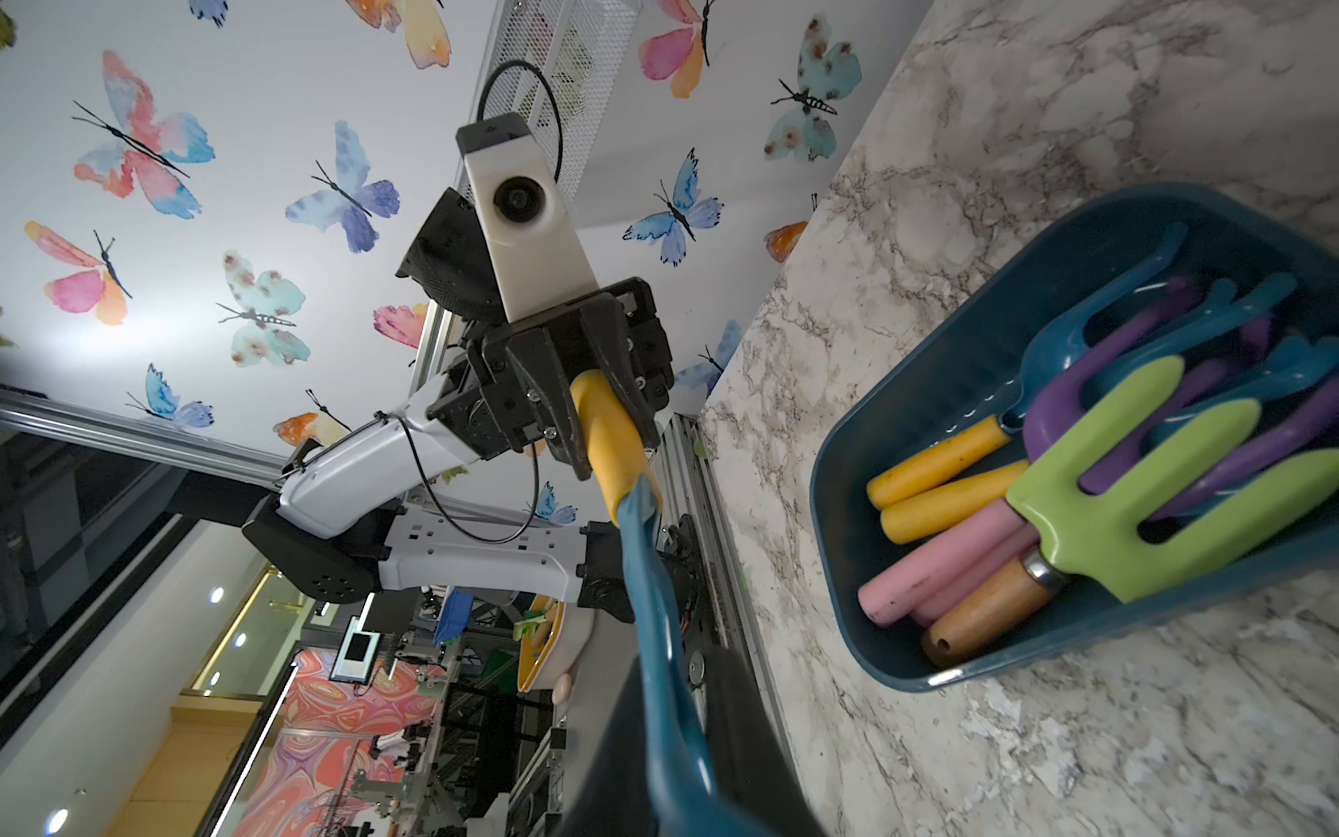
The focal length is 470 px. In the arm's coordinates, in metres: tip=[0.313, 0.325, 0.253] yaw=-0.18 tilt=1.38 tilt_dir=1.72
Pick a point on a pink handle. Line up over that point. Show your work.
Pink handle: pixel (936, 562)
Where the gripper would land: (1204, 775)
Error right in the picture ≈ -0.050 m
Error up in the picture ≈ 0.095 m
Picture right, in the arm's axes = (cos(yaw), sin(yaw)) = (cos(-0.18), sin(-0.18)) = (0.984, -0.179)
Picture up, in the arm's axes = (-sin(yaw), cos(yaw)) = (0.179, 0.984)
Move = error right × picture right + error up × picture up = -0.050 × (0.984, -0.179) + 0.095 × (0.179, 0.984) = (-0.032, 0.102) m
Goal = tip + move = (0.313, 0.325) + (-0.032, 0.102) = (0.281, 0.427) m
Length of the move = √((-0.032)² + 0.102²) = 0.107 m
Lined up before moving (within 0.02 m)? 0.107 ≥ 0.02, so no
